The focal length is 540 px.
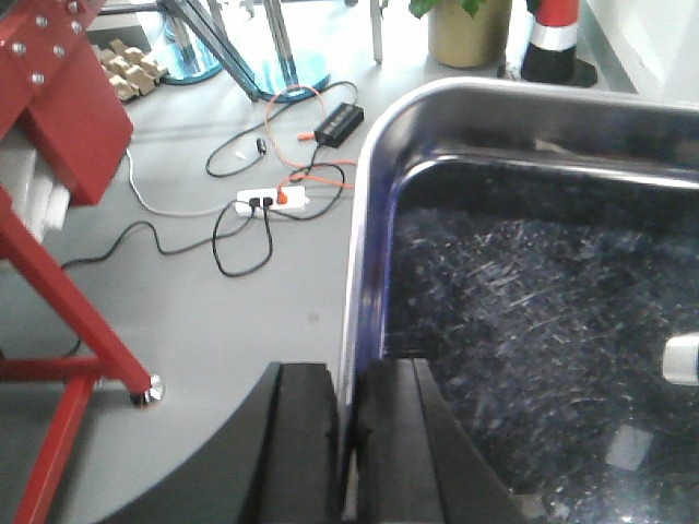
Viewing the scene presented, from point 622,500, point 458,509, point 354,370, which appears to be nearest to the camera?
point 458,509

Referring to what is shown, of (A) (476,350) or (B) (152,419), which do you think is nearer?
(A) (476,350)

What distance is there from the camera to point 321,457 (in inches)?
3.40

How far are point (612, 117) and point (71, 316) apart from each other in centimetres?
118.5

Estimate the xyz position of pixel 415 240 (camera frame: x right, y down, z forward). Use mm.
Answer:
(30, 1, 207)

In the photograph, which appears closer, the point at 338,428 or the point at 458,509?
the point at 458,509

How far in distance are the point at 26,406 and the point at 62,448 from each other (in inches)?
8.14

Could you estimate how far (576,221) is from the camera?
0.698 feet

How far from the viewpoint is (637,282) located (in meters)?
0.21

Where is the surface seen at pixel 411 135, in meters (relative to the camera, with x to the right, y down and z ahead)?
(0.026, -0.036, 0.191)

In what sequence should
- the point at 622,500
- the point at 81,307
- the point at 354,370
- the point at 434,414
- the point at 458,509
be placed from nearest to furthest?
the point at 458,509, the point at 434,414, the point at 354,370, the point at 622,500, the point at 81,307

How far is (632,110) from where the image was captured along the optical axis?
0.580 feet

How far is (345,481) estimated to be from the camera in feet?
0.33

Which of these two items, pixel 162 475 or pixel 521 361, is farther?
pixel 162 475

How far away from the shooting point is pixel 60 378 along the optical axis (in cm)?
112.9

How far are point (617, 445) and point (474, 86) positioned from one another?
0.435ft

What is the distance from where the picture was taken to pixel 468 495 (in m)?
0.07

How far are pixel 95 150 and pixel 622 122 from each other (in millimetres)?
1581

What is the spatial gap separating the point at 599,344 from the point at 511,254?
4.4cm

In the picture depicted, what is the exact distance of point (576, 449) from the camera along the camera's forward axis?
0.609 feet

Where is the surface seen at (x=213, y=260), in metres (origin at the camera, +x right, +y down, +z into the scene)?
(-0.319, 0.056, 1.398)

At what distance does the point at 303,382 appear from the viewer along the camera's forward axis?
0.10m

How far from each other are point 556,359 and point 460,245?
0.176ft
